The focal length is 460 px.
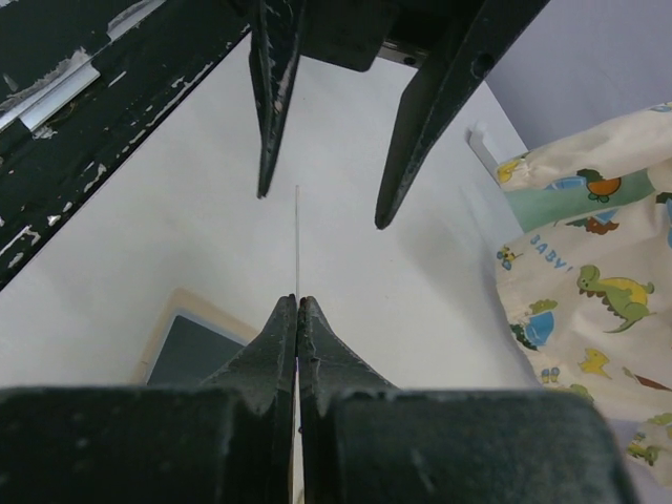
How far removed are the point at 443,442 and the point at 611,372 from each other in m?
0.632

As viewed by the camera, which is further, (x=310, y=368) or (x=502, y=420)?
(x=310, y=368)

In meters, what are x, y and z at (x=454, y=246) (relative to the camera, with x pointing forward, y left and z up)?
(0.605, -0.153, 0.008)

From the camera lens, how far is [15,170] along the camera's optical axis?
0.266m

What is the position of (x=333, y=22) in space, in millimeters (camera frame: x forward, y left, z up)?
(201, 1, 101)

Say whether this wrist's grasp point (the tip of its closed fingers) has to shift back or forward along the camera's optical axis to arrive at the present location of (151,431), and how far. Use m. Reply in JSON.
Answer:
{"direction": "back", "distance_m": 0.118}

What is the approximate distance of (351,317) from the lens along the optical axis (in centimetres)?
44.9

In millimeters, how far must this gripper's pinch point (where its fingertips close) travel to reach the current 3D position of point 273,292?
244

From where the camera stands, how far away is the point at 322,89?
1.584 ft

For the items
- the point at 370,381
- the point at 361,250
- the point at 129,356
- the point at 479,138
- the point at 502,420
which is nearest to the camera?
the point at 502,420

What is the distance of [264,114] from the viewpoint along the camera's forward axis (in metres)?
0.185

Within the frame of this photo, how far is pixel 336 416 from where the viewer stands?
36 millimetres

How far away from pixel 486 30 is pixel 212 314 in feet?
0.863

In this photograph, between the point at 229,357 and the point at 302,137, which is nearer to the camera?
the point at 229,357

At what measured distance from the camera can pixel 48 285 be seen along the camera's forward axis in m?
0.269

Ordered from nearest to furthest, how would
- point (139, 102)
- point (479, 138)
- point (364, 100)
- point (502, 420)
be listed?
point (502, 420)
point (139, 102)
point (364, 100)
point (479, 138)

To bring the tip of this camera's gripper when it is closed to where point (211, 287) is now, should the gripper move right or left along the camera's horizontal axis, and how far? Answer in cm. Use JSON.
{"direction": "left", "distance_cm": 8.4}

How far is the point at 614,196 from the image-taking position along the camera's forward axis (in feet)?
1.683

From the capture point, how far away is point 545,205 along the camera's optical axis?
0.579 metres

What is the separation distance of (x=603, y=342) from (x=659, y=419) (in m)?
0.126

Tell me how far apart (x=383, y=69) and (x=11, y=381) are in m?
0.505

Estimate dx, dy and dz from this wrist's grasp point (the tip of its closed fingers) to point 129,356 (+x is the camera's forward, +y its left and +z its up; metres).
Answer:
(0.146, 0.126, -0.053)

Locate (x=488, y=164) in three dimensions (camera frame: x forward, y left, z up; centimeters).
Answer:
(71.1, -23.2, 13.4)

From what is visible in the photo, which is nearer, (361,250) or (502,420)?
(502,420)

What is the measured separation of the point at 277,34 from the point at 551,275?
1.562 feet

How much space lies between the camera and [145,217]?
1.052 feet

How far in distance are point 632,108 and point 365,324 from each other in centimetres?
62.1
